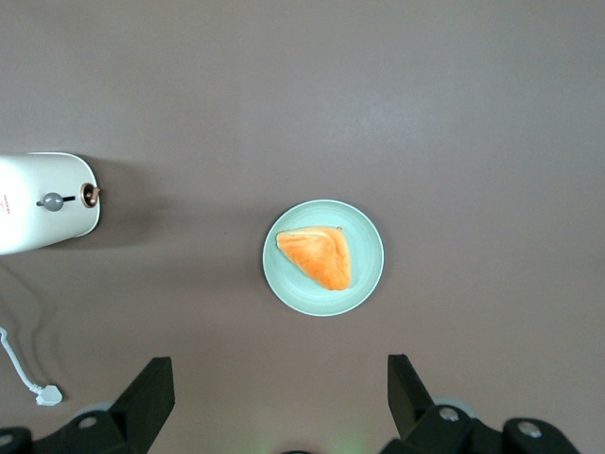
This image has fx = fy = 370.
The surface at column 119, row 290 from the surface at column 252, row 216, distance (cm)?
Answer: 27.3 cm.
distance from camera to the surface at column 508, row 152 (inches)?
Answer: 23.3 in.
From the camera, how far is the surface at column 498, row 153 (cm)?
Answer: 59.2 cm.
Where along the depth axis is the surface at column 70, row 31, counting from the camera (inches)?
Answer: 22.1 in.
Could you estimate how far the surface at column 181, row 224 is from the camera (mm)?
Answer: 614 mm.
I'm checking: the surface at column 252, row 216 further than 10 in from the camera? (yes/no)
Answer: Yes.
